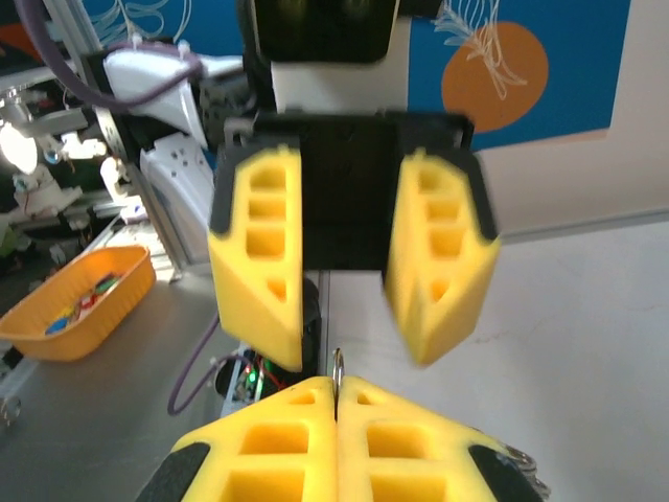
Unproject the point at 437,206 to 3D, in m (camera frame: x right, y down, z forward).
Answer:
(0.032, -0.013, 0.123)

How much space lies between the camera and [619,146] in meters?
0.688

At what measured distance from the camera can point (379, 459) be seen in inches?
2.40

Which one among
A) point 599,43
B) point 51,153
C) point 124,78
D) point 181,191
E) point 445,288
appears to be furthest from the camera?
point 51,153

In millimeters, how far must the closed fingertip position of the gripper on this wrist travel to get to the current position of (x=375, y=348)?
457

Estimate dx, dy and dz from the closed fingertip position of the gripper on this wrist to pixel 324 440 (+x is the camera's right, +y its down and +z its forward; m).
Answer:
(-0.003, -0.003, -0.029)

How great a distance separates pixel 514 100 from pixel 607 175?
0.232 metres

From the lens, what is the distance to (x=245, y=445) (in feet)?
0.217

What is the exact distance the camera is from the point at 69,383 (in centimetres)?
58.5

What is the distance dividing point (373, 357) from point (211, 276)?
0.367 meters

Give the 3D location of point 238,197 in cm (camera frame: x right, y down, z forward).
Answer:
(-2.7, -1.5, 11.8)

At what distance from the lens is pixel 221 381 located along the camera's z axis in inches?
21.19

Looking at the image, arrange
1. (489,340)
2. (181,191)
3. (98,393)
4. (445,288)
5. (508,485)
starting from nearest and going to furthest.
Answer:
(508,485) → (445,288) → (181,191) → (489,340) → (98,393)

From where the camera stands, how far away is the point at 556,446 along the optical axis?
0.390 m

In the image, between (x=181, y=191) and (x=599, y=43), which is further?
(x=599, y=43)

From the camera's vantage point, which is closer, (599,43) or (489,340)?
(489,340)

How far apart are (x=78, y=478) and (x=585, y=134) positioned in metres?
0.863

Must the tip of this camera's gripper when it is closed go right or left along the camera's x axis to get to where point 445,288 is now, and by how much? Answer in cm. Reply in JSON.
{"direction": "right", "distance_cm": 2.8}

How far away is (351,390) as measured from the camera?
83mm

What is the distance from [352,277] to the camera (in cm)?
67.8

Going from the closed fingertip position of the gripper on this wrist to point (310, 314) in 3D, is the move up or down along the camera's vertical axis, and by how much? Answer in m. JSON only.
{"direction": "down", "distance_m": 0.037}

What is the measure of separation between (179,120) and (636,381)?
1.696 feet

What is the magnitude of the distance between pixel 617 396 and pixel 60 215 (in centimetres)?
130.5

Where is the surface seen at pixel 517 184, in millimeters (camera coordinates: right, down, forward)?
(329, -118, 725)

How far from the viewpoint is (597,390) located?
429 millimetres

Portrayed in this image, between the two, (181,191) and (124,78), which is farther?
(181,191)

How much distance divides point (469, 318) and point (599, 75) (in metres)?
0.701
